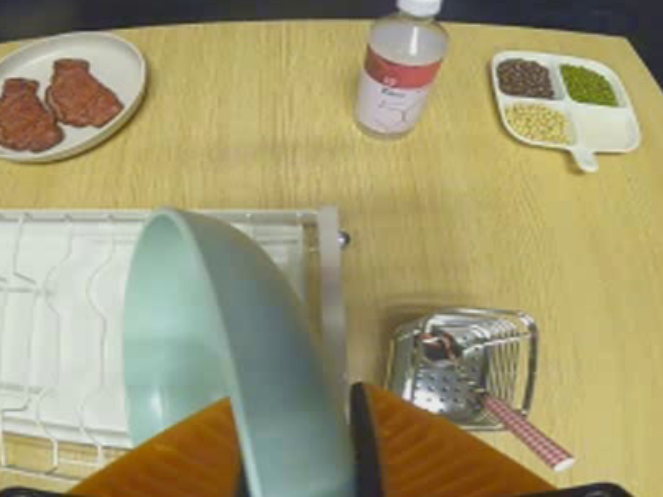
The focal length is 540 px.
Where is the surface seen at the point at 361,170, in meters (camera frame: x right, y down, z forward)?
(0.027, -0.080, 0.477)

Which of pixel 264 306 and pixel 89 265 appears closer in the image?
pixel 264 306

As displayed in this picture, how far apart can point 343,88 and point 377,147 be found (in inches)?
3.25

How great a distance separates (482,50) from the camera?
0.535m

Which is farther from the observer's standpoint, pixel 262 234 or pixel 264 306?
pixel 262 234

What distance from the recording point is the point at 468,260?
1.493ft

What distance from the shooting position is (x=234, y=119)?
0.487m

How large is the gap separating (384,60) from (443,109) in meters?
0.149

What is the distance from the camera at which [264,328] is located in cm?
12.1

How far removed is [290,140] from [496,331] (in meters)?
0.263

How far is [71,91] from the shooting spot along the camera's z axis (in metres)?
0.472

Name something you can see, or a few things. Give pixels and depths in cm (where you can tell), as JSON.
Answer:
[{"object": "oval dish", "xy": [56, 96], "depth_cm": 46.9}, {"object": "wooden counter", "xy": [283, 139], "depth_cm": 48.3}, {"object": "clear bottle", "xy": [402, 63]}, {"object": "plate", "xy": [217, 353]}]

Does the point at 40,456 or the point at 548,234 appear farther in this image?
the point at 548,234

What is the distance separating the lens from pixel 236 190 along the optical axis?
463 mm

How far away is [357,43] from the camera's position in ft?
1.732

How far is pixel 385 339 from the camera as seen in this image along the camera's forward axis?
428 mm

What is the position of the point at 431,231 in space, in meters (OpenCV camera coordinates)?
(0.087, -0.016, 0.461)

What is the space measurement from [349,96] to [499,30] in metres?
0.215
